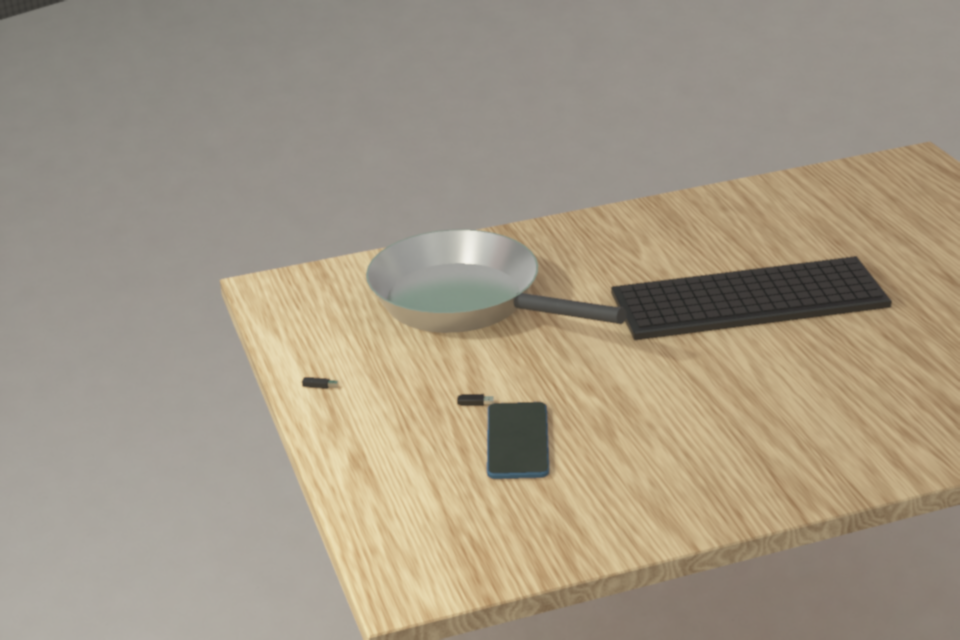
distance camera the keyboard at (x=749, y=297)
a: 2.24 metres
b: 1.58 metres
a
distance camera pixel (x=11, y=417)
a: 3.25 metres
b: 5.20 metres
a
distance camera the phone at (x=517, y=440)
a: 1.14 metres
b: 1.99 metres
b
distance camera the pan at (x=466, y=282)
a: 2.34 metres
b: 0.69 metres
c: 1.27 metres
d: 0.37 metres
a
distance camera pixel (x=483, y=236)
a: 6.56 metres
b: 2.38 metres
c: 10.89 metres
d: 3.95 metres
b
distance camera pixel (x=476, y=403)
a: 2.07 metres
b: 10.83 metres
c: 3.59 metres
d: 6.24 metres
a
